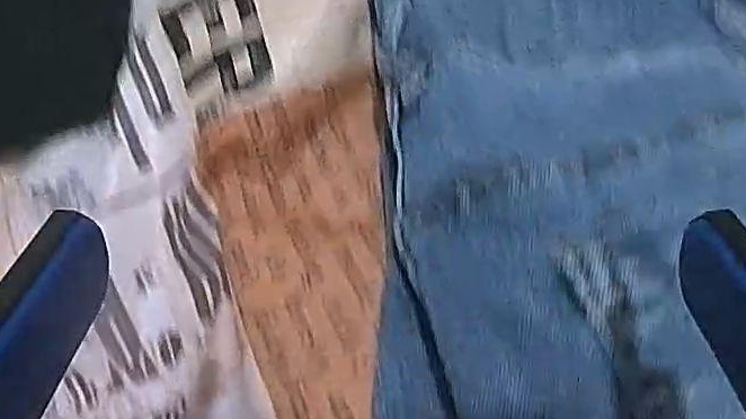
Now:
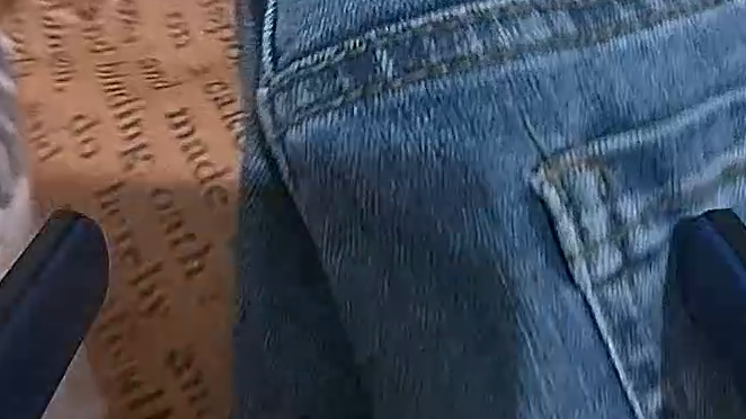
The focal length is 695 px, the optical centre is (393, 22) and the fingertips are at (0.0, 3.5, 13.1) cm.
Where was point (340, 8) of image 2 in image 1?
[440, 170]
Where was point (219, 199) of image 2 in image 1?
[368, 303]
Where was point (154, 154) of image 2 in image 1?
[325, 277]
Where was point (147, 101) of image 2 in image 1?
[319, 244]
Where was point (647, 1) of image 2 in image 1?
[642, 152]
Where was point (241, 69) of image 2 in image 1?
[384, 218]
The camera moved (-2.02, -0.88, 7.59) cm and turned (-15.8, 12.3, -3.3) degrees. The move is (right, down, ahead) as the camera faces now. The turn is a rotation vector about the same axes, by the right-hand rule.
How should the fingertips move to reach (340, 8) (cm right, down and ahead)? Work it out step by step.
Same point in image 1: (440, 170)
Lens distortion: small
With the camera's turn undone = (440, 170) rotated by (15.8, -12.3, 3.3) degrees = (287, -26)
Disparity in x = 287 − 340 = -53 px
Pixels from centre = 287 − 393 = -106 px
Depth = (focal length × move right − pixels from centre × move ahead) ÷ disparity = (695 × (-2.02) − (-106) × 7.59) ÷ (-53) = (-1403.9 − (-804.54)) ÷ (-53) = -599.36 ÷ (-53) = 11.3 cm
Right of the camera = (x − centre x) × depth ÷ focal length = (340 − 393) × 11.3 ÷ 695 = -0.9 cm
Down from the camera = (y − centre y) × depth ÷ focal length = (8 − 22) × 11.3 ÷ 695 = -0.2 cm
Offset = (right, down, depth) − fingertips = (-0.9, -0.2, 11.3) − (0.0, 3.5, 13.1) = (-0.9, -3.7, -1.8) cm
Would closing now pinch that exact spot? no
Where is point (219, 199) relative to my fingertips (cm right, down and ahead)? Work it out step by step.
Same point in image 1: (368, 303)
Lens distortion: too large to triangulate
Depth by eye ≈ 13.9 cm
Right of the camera ≈ -3.6 cm
Down from the camera ≈ 3.7 cm
Offset = (right, down, depth) − fingertips = (-3.6, 3.7, 13.9) − (0.0, 3.5, 13.1) = (-3.6, 0.2, 0.8) cm
Would closing now pinch that exact spot? maybe
